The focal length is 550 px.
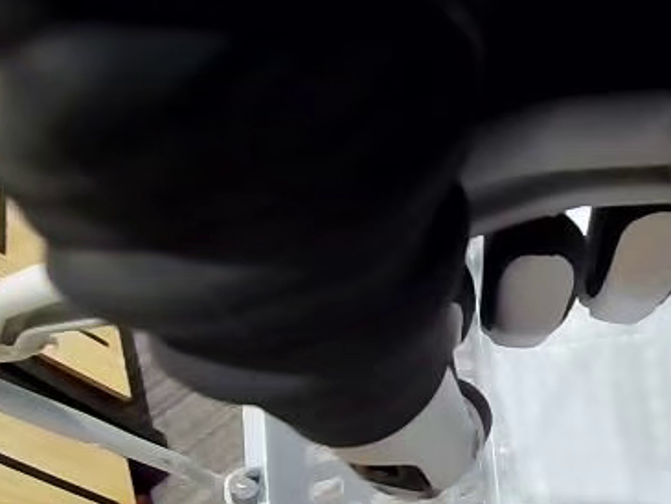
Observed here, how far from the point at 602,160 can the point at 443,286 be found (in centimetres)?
2.3

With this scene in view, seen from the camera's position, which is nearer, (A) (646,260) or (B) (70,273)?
(B) (70,273)

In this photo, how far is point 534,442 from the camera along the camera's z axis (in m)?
0.31

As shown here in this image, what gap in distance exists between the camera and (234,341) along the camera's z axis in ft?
0.20

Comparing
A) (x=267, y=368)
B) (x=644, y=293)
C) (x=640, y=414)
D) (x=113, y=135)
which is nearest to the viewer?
(x=113, y=135)

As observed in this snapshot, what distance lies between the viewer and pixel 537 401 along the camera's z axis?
1.027 ft

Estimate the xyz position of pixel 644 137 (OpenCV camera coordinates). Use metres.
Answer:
(0.035, -0.013, 0.062)

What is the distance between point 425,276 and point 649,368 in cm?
28.3

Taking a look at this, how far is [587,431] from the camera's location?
296 millimetres

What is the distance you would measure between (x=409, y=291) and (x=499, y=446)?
0.30 m

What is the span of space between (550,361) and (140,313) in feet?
0.98

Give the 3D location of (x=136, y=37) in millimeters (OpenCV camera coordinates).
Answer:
(-13, -14, 44)

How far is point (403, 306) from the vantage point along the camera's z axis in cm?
6.3

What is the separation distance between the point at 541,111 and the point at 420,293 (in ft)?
0.08

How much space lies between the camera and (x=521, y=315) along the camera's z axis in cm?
10.2

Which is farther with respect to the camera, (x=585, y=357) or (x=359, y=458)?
(x=585, y=357)

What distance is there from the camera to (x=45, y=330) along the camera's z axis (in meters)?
0.11

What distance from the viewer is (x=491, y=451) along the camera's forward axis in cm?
32.4

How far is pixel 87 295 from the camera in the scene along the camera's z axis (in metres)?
0.06

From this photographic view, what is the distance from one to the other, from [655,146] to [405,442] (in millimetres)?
53

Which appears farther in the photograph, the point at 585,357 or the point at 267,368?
the point at 585,357

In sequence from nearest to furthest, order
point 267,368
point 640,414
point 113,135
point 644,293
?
point 113,135
point 267,368
point 644,293
point 640,414

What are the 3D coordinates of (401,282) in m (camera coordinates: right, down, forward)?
(0.007, 0.003, 0.061)
